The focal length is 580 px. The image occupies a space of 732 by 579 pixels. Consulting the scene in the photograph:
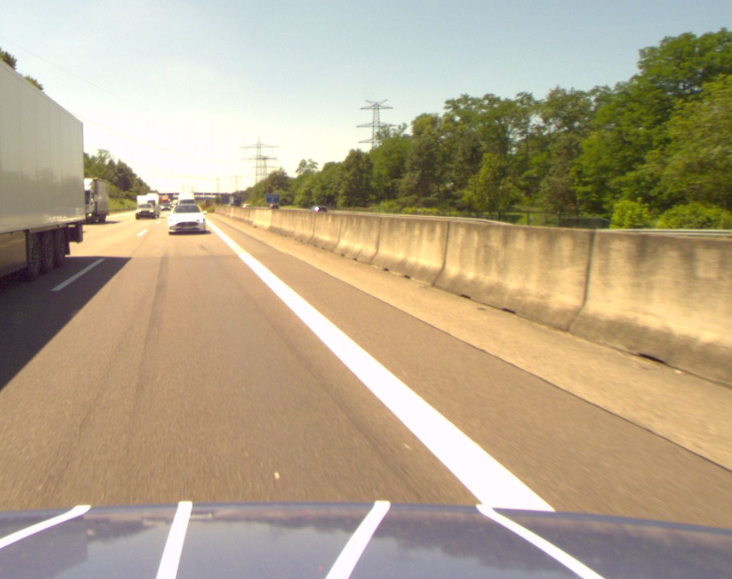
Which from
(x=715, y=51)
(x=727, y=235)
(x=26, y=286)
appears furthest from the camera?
(x=715, y=51)

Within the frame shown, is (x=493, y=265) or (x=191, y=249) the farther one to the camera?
(x=191, y=249)

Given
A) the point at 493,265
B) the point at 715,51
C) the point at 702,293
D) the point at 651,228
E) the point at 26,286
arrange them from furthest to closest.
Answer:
the point at 715,51 > the point at 651,228 > the point at 26,286 > the point at 493,265 > the point at 702,293

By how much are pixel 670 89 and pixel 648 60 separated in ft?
27.3

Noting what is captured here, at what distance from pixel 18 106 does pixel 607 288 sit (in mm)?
9247

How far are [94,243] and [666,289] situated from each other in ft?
67.0

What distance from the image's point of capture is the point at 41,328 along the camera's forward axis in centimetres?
708

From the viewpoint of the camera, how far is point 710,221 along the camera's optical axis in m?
40.3

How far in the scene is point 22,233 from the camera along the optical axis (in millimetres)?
9288

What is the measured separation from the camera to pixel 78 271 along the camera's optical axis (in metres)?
12.9

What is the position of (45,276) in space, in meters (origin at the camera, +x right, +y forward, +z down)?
(-7.03, 11.51, -0.16)

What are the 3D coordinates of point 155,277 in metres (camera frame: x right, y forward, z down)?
(-4.60, 12.06, -0.19)

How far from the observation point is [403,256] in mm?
12659

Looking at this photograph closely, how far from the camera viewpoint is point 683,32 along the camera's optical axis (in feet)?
291

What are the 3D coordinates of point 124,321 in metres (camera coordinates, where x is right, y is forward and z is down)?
(-3.35, 7.62, 0.50)

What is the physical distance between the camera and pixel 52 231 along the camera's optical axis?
11.5 m

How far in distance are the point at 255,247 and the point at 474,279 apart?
35.9 feet

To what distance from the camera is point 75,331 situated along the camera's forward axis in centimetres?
694

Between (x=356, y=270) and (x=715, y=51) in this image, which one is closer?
(x=356, y=270)

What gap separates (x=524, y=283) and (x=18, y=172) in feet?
27.0

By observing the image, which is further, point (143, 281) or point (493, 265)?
point (143, 281)

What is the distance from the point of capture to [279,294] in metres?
10.5

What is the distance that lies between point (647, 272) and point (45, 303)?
8.06 metres
